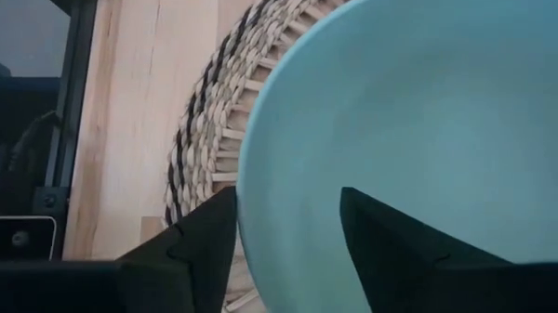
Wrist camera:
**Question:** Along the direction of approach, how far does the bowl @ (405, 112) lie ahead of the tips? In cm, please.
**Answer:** About 3.8 centimeters, forward only.

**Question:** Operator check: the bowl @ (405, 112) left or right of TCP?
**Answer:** Right, that's it.

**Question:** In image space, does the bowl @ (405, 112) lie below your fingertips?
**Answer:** No.

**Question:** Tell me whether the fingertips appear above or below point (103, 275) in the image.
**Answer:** The fingertips appear above point (103, 275) in the image.

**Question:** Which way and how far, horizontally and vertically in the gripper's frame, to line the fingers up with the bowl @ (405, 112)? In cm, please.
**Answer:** It's 5.5 centimeters to the right and 2.2 centimeters up.

